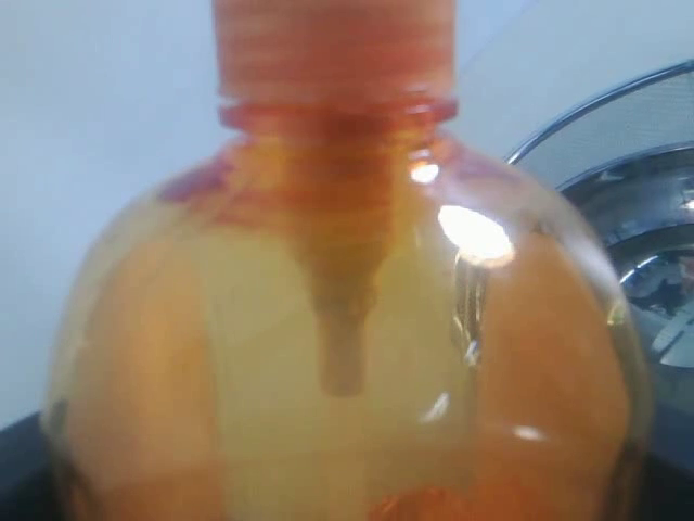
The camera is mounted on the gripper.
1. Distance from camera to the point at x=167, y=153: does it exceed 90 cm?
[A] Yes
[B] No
[B]
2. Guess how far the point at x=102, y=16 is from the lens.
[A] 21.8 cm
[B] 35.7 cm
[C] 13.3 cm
[B]
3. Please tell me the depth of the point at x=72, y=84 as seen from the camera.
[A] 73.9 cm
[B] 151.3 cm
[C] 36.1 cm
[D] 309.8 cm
[C]
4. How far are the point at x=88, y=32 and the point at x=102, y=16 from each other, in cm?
1.4 cm.
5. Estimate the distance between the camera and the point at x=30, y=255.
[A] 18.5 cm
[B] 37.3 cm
[B]
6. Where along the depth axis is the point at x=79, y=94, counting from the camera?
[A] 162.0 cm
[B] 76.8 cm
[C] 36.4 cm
[C]
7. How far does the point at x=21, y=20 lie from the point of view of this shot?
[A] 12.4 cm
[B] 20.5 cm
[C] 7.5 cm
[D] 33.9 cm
[D]
